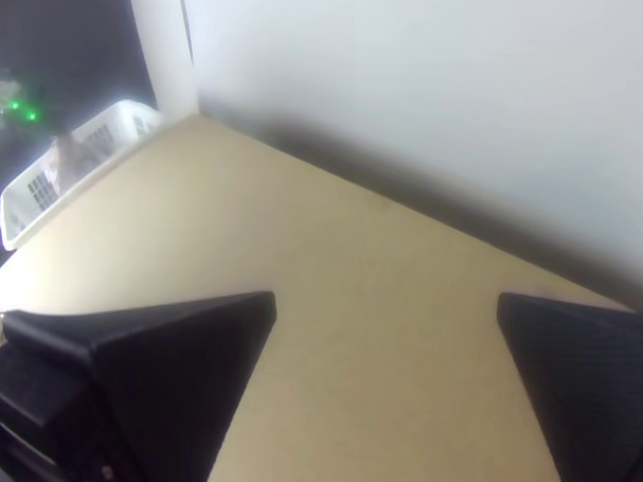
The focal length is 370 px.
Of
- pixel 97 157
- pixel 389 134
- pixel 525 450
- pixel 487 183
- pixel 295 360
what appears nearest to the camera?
pixel 525 450

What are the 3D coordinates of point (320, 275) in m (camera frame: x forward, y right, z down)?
(0.516, -0.002, 0.049)

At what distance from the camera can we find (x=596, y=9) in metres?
0.32

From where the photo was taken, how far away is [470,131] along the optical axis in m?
0.63

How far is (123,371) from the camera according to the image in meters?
0.05

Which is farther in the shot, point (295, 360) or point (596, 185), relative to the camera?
point (596, 185)

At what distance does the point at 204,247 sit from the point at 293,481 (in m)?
0.38

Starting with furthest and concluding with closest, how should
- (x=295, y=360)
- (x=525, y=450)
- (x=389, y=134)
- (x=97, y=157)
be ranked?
(x=97, y=157), (x=389, y=134), (x=295, y=360), (x=525, y=450)

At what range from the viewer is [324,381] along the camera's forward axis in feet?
1.36

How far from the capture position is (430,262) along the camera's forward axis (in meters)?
0.51

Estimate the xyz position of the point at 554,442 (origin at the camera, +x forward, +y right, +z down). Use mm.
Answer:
(67, 54, 53)

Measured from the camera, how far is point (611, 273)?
585 mm

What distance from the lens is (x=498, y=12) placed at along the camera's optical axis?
437 millimetres

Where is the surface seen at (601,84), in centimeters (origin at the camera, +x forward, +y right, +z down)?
(39.3, 41.7, -23.6)

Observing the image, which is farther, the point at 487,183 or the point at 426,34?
the point at 487,183

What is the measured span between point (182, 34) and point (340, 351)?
124.2cm

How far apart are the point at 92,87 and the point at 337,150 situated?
1.31 m

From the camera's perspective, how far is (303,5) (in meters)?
0.69

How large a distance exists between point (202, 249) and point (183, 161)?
0.27 metres

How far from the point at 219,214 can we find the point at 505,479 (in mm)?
579

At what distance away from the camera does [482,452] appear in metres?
0.33

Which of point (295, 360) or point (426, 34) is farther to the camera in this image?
point (426, 34)

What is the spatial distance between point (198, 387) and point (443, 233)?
0.52 metres
